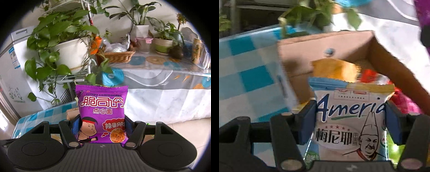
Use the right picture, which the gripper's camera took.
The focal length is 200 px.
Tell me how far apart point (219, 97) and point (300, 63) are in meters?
0.152

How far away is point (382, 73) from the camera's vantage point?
387 millimetres

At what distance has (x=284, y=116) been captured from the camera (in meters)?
0.106

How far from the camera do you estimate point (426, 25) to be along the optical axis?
0.144 m

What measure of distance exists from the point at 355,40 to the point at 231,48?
0.874 feet

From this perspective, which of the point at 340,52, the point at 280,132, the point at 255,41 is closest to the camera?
the point at 280,132

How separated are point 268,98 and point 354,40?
0.186 m

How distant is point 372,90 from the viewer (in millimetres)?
146

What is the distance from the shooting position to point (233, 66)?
1.226 ft

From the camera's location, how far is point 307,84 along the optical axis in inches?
13.81

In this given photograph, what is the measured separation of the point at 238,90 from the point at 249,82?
0.026 meters

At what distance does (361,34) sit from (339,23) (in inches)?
5.18

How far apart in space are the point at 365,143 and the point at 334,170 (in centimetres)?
7.7

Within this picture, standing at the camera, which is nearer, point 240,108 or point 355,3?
point 240,108

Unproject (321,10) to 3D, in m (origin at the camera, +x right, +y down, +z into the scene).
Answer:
(-0.008, -0.156, 0.406)

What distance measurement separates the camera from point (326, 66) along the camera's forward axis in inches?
11.02

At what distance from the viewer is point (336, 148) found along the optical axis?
0.136 metres

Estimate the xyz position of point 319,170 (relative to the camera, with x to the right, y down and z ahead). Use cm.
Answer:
(-0.2, 2.7, 6.2)

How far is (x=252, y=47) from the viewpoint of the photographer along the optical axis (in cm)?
42.0

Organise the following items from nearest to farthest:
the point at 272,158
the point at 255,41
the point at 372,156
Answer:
1. the point at 372,156
2. the point at 272,158
3. the point at 255,41

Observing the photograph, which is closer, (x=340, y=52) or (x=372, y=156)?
(x=372, y=156)

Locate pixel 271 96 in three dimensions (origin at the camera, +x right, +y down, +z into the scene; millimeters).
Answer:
(-89, 19, 338)

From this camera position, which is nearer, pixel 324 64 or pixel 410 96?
pixel 324 64
